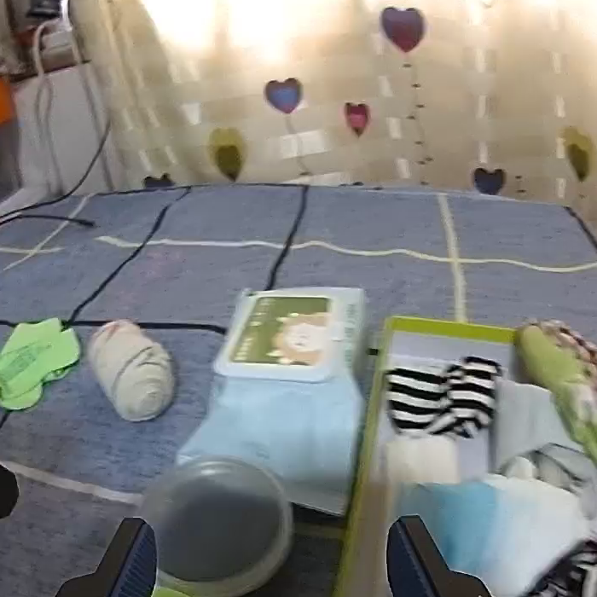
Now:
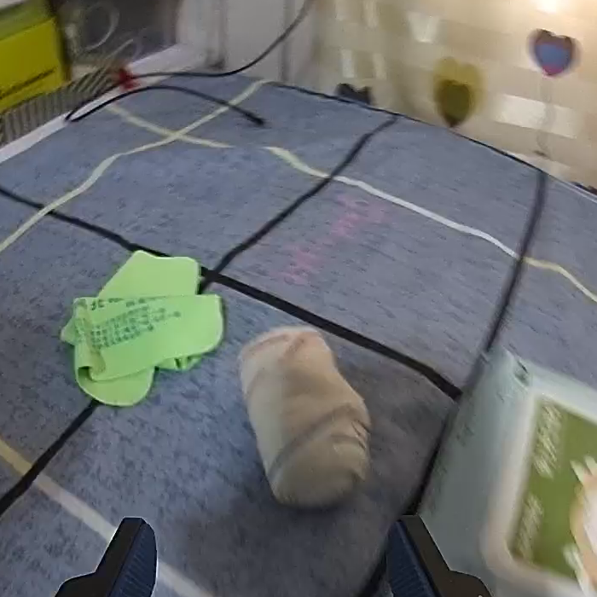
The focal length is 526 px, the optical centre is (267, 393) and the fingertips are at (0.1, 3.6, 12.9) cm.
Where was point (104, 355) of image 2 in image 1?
[9, 384]
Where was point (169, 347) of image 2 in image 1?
[47, 366]
